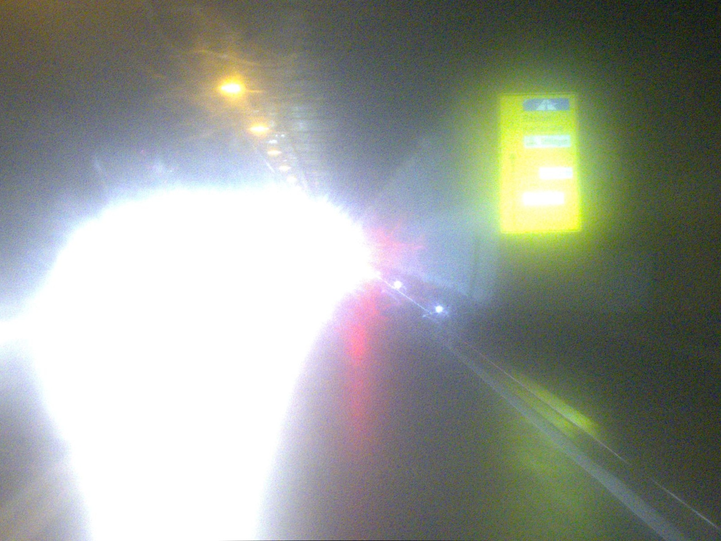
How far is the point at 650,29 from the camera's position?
107 ft

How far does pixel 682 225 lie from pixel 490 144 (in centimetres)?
442

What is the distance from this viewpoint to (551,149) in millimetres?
33142

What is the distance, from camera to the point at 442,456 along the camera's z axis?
1306 inches

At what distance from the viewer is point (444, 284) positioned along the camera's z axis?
33.4m

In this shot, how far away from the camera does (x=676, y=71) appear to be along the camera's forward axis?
3267 cm

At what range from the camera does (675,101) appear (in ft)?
108

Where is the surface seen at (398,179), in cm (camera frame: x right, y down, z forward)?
(82, -194, 3330)

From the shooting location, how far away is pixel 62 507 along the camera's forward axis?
8.96 m

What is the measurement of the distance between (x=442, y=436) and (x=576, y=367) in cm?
323

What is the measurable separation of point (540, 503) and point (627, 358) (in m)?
3.59

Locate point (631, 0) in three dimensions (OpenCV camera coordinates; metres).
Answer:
(5.70, -5.66, 32.60)

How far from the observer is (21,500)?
349 inches

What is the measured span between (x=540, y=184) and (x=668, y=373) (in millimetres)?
4817

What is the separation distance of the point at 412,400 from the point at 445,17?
26.9 ft

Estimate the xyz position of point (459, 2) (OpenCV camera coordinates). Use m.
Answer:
(2.12, -5.68, 32.92)

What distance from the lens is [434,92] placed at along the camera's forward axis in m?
33.2

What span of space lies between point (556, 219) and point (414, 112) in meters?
3.82
